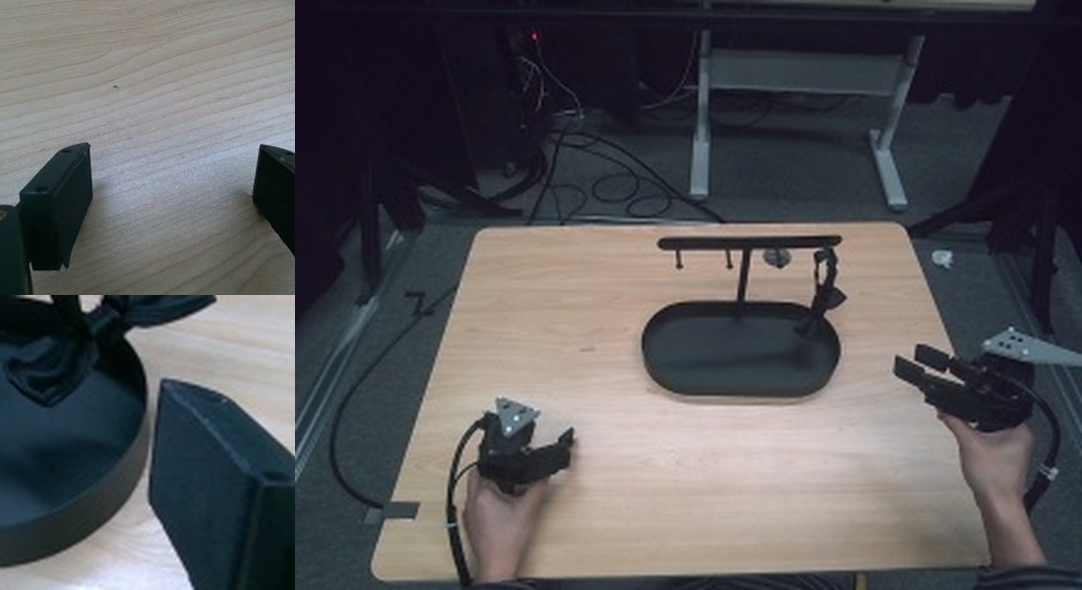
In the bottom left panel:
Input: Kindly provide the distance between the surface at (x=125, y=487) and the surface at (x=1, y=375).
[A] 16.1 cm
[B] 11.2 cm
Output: B
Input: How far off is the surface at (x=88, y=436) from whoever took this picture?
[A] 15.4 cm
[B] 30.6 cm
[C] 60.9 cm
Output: B
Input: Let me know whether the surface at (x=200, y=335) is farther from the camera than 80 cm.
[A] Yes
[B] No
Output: B
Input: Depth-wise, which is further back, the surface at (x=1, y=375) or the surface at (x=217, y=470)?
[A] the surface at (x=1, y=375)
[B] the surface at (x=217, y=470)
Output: A
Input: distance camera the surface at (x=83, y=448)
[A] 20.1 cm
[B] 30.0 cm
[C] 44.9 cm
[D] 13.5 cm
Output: B
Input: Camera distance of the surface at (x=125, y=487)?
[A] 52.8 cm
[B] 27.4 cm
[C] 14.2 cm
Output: B
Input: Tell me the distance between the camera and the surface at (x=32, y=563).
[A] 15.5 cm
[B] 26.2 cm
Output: B
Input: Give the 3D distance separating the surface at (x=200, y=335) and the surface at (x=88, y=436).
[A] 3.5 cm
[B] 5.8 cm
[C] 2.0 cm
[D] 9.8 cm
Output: D
